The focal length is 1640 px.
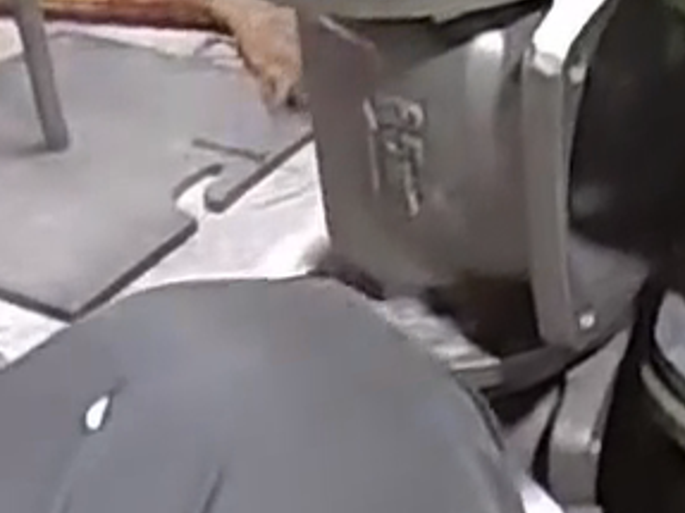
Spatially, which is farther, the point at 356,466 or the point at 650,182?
the point at 650,182

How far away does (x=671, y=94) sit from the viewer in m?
0.70

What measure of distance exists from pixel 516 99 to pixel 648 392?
6.29 inches

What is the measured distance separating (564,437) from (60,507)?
1.498 feet

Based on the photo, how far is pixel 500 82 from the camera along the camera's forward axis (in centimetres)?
62.6

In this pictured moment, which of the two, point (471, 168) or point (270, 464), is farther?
point (471, 168)

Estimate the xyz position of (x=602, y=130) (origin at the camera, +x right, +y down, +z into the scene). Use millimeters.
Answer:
(115, -56, 715)

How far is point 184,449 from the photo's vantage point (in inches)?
11.58

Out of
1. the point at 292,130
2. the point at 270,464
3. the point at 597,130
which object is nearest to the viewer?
the point at 270,464

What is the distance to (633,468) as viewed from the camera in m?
0.70

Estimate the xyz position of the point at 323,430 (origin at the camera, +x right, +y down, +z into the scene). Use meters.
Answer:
(-0.003, 0.032, 0.303)

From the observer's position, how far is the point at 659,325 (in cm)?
71.1

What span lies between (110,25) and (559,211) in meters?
0.94

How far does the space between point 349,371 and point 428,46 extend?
351 mm

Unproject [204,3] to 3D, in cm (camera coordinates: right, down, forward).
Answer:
(-12.4, -22.7, 146.8)

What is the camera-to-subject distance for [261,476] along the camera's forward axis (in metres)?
0.29

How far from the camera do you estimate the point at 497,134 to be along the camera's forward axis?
0.63 metres

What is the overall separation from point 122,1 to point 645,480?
3.016 ft

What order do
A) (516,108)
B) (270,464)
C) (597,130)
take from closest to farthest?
(270,464) < (516,108) < (597,130)

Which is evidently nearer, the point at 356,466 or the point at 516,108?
the point at 356,466

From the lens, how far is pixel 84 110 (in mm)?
1329

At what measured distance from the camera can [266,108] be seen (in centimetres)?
129.6
